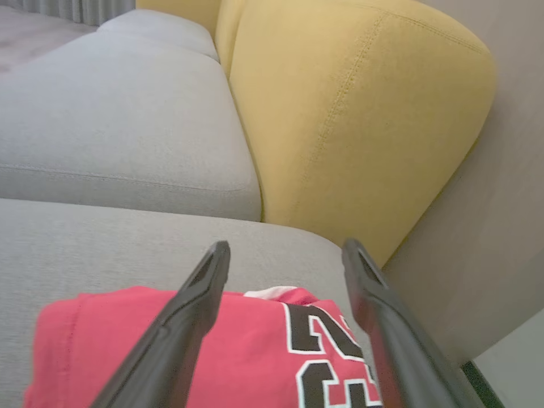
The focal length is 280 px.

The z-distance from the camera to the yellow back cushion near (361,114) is 39.7 centimetres.
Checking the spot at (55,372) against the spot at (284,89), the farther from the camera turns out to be the spot at (284,89).
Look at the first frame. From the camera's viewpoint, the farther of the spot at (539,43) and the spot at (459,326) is the spot at (459,326).
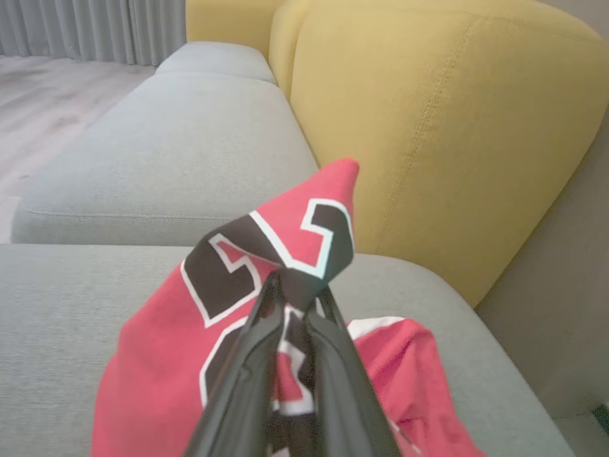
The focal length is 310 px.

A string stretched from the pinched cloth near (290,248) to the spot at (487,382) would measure 30.5 centimetres.
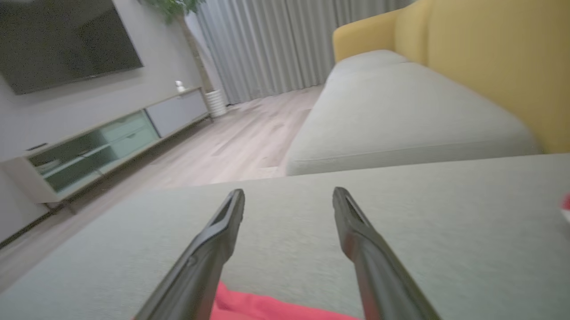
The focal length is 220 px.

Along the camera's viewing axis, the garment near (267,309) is 18.4 centimetres out.
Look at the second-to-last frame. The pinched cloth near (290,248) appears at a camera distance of 9.0 centimetres.
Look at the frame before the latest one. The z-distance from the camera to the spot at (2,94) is 187.7 centimetres.
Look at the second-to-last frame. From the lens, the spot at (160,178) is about 53.1 centimetres away.
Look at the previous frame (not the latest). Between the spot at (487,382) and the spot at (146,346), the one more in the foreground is the spot at (146,346).
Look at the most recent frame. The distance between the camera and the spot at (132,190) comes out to 166.6 centimetres.
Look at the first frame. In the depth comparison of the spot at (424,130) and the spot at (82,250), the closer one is the spot at (82,250).
